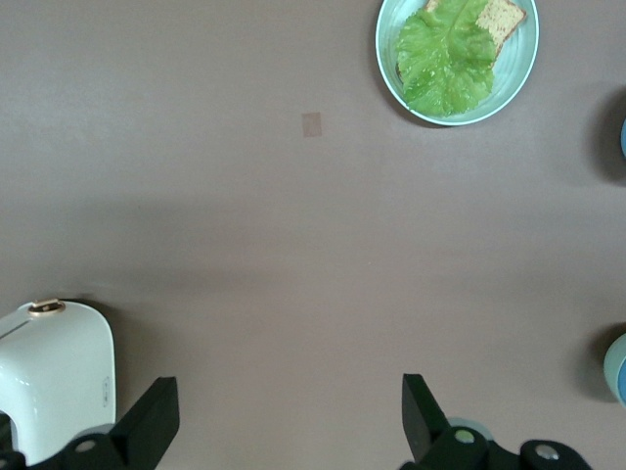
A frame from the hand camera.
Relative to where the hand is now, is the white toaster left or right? left
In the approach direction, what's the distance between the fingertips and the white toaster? 24.7 centimetres
